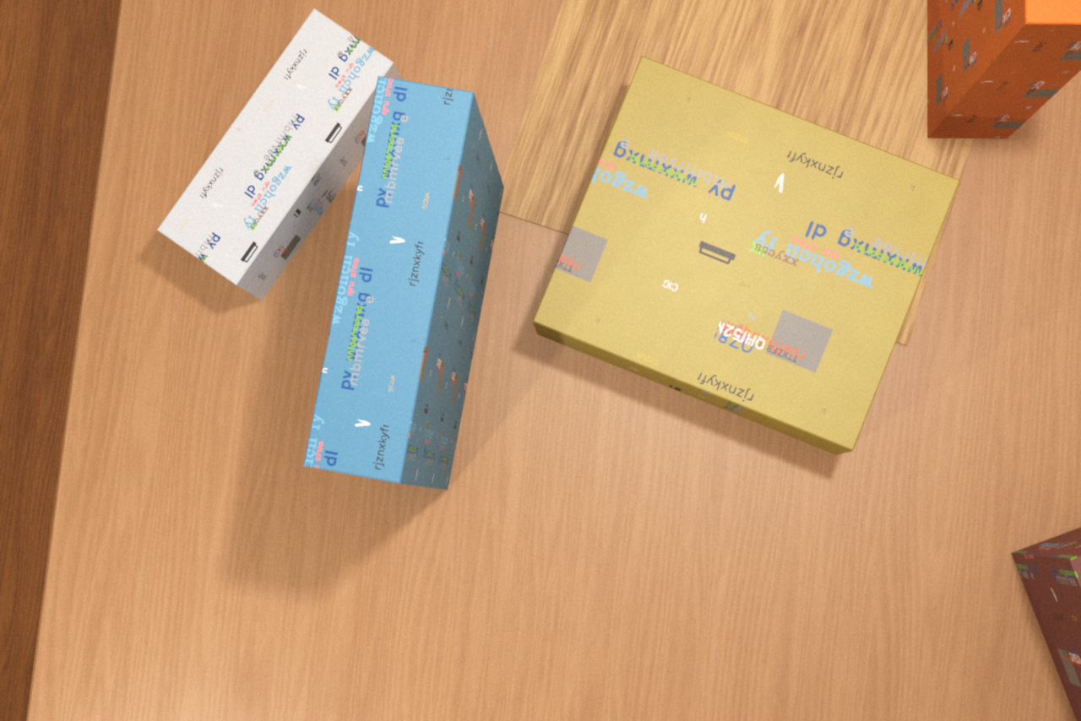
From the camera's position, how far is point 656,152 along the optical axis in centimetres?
116.6

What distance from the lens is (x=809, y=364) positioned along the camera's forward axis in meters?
1.151

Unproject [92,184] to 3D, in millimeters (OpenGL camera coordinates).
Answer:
(-519, 204, -2130)

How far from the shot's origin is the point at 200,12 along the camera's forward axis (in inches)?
50.19

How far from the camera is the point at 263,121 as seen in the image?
1.176 m

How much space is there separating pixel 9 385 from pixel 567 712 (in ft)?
3.630

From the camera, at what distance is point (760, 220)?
116.0cm

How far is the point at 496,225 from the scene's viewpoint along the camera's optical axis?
1245 millimetres

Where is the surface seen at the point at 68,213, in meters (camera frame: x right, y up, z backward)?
(-0.546, 0.170, -2.128)

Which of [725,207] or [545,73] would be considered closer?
[725,207]

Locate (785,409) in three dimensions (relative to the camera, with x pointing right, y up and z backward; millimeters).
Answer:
(153, -31, -1150)

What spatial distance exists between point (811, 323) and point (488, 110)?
276mm

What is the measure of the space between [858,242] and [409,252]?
0.332m

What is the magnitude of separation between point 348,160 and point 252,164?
0.079 m

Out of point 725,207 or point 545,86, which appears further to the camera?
point 545,86

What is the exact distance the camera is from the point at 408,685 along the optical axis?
123.2cm

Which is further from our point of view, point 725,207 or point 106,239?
point 106,239

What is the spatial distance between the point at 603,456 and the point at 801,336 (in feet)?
0.555

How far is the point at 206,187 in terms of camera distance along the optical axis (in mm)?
1174

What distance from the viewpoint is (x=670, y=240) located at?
1161 mm

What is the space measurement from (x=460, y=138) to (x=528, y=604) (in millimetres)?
389
